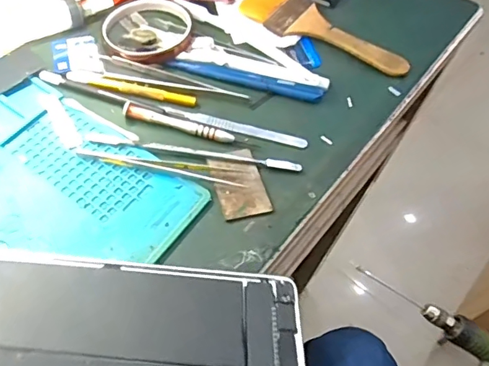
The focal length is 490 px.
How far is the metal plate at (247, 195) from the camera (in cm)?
37.1
